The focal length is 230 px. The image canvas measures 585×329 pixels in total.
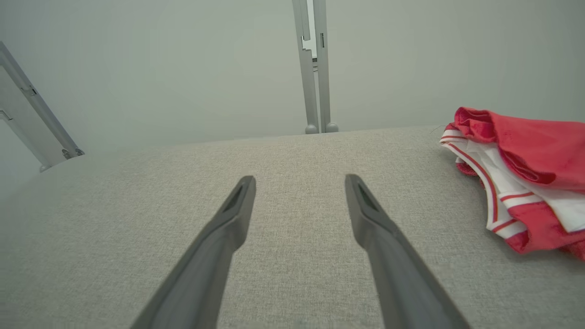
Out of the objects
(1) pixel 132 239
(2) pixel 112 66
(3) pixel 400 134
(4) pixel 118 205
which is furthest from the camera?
(2) pixel 112 66

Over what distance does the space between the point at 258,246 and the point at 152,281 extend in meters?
0.108

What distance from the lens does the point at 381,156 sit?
0.334 meters

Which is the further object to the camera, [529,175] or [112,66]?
[112,66]

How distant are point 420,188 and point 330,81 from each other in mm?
489

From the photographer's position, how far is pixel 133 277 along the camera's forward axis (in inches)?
8.73

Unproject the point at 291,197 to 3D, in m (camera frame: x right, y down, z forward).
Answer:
(-0.001, 0.043, 0.281)

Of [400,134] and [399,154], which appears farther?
[400,134]

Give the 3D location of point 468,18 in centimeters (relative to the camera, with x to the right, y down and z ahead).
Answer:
(44.0, -35.9, 53.7)

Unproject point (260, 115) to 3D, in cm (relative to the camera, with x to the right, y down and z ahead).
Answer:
(-10.6, -15.8, 75.8)

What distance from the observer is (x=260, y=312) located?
182 mm

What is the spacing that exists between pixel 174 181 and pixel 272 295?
0.246 meters

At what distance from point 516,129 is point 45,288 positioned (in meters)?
0.527

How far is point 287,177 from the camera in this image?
315 mm

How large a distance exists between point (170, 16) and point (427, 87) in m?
0.757

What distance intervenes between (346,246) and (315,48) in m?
0.573

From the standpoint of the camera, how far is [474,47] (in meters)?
0.570

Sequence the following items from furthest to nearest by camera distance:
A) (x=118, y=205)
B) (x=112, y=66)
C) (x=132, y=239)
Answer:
(x=112, y=66)
(x=118, y=205)
(x=132, y=239)

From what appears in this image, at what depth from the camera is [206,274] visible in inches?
2.48

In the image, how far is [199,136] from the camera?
830mm

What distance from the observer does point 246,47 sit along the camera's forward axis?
64.2 cm

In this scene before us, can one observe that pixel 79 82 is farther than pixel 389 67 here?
Yes

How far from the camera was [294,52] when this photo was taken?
2.095 ft
